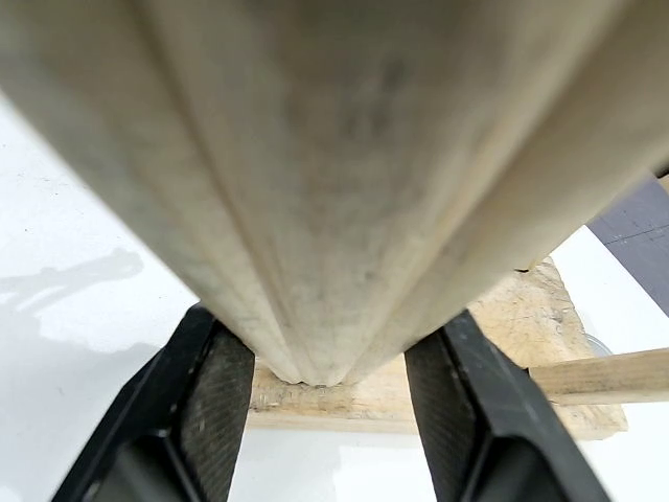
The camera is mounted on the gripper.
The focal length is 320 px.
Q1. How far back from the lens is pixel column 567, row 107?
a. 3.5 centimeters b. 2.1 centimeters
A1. a

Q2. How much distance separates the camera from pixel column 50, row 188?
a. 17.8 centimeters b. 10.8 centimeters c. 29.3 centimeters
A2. a

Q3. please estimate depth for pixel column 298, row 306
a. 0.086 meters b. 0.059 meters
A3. b

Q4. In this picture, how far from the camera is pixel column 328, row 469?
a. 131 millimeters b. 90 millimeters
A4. a

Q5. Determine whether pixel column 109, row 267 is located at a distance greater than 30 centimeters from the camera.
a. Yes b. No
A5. b

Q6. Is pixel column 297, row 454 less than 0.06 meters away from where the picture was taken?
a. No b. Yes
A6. a

